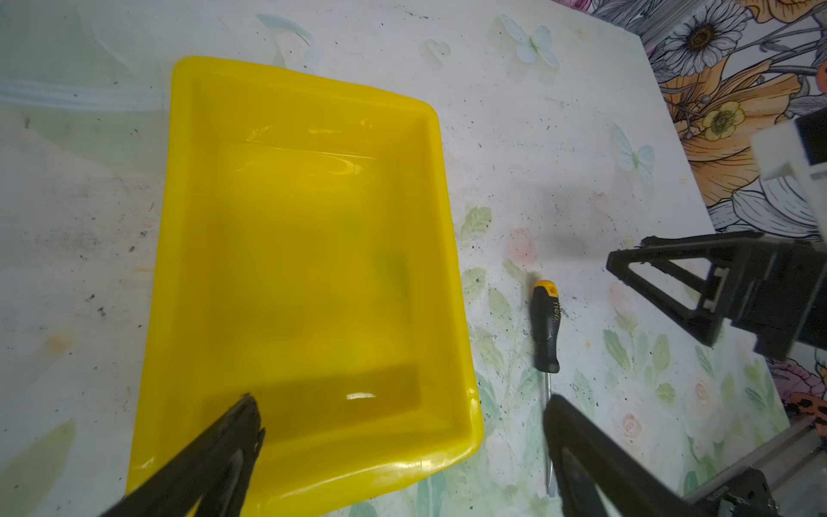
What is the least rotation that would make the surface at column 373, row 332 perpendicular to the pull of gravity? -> 1°
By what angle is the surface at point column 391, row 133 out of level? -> 89°
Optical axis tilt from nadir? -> 27°
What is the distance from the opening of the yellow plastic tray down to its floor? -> 7.2 cm
